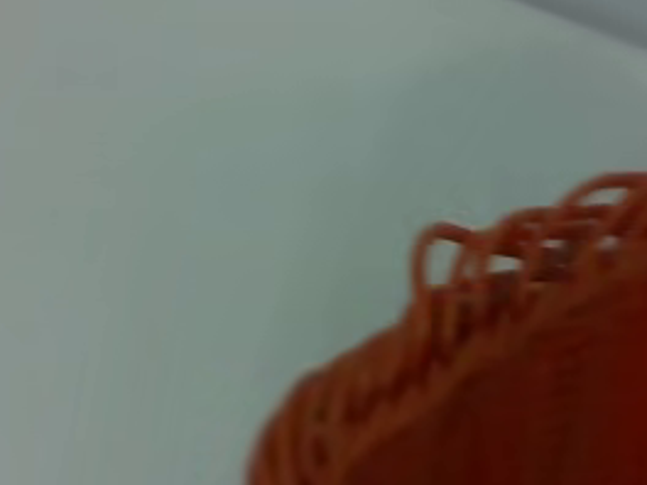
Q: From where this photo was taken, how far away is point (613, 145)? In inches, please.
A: 16.2 inches.
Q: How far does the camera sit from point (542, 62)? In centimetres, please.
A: 42.1 centimetres.
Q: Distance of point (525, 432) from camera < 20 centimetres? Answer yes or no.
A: No.
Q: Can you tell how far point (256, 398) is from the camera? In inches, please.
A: 13.1 inches.
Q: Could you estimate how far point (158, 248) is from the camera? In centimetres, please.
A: 34.8 centimetres.
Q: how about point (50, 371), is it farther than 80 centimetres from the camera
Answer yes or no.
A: No.
